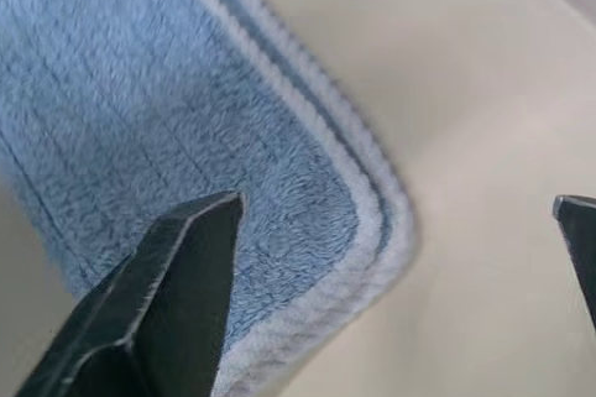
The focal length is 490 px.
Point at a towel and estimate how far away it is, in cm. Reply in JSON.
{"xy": [141, 85], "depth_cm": 17.8}
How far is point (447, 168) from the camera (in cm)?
17.9
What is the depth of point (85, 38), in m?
0.18
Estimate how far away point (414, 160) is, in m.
0.18
